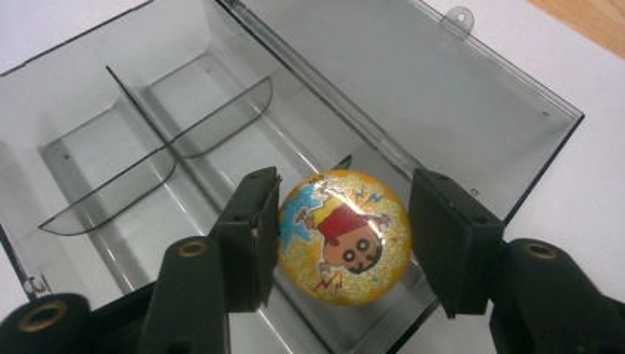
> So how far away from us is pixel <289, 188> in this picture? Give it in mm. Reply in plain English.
The camera is separated from pixel <289, 188> by 162 millimetres.
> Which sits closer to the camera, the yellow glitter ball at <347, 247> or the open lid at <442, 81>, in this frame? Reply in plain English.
Looking at the yellow glitter ball at <347, 247> and the open lid at <442, 81>, the camera sits closer to the yellow glitter ball.
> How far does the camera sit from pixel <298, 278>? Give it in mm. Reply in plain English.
Seen from the camera, pixel <298, 278> lies at a depth of 85 millimetres.
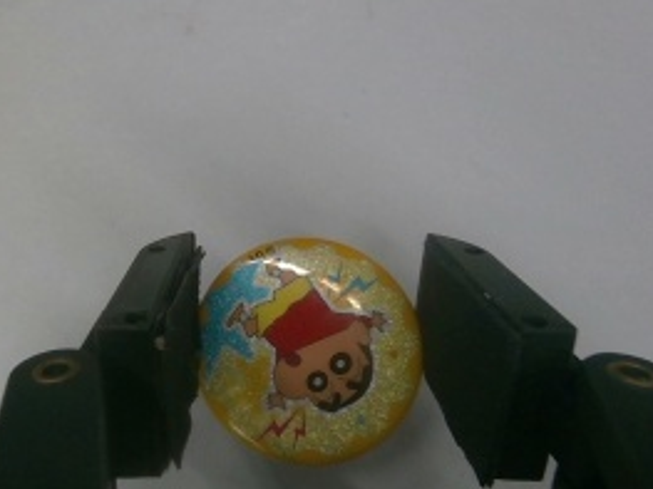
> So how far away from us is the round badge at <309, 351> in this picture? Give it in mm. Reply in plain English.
The camera is separated from the round badge at <309, 351> by 87 millimetres.
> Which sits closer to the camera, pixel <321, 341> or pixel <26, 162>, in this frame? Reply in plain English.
Looking at pixel <321, 341> and pixel <26, 162>, the camera sits closer to pixel <321, 341>.
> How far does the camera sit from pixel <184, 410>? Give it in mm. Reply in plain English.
Seen from the camera, pixel <184, 410> lies at a depth of 80 millimetres.
